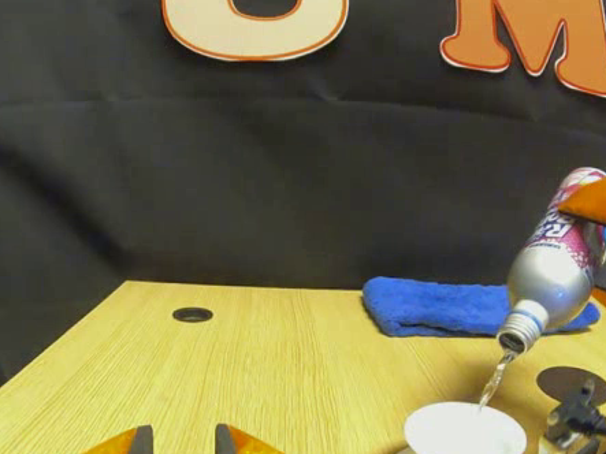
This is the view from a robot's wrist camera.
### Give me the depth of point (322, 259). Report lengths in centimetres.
Maybe 69.3 centimetres.

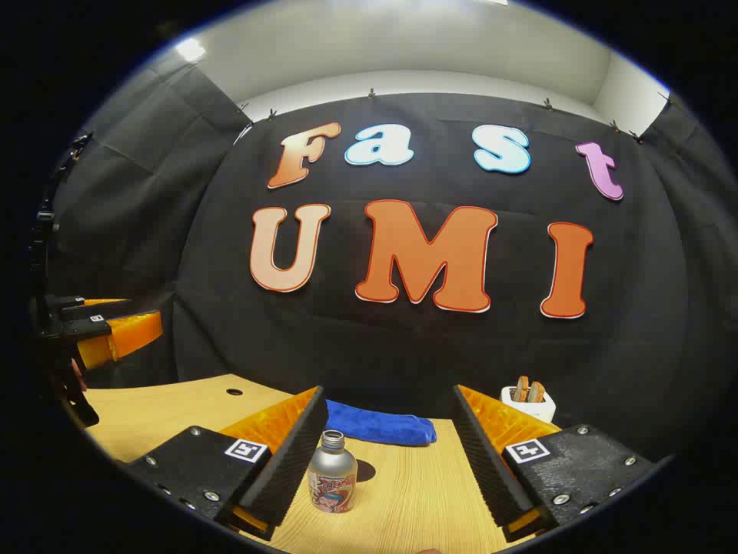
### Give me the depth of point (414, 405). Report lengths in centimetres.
Maybe 58.5 centimetres.

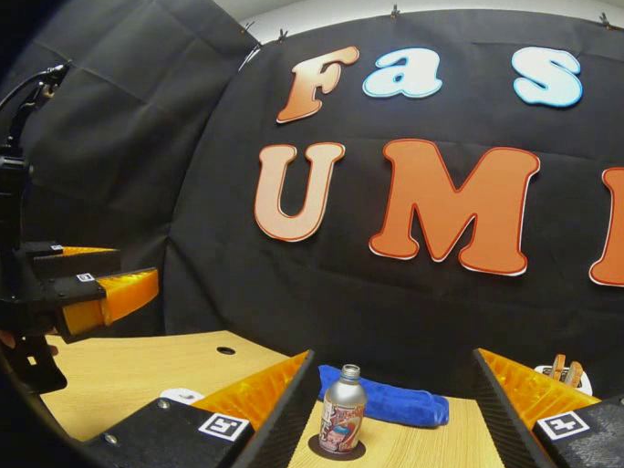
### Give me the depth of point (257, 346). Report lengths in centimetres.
Maybe 81.5 centimetres.

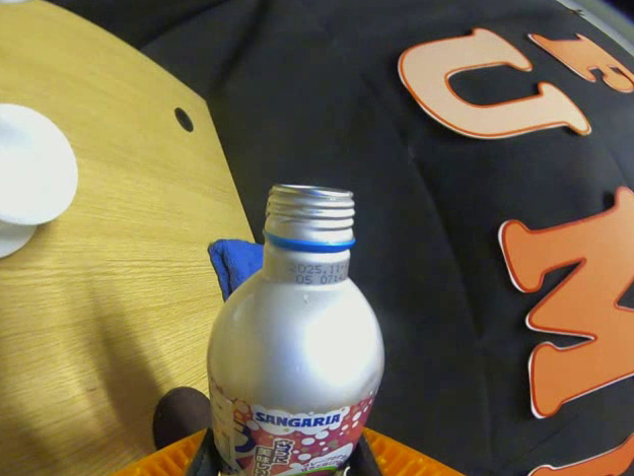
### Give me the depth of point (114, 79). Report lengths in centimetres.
Maybe 36.5 centimetres.

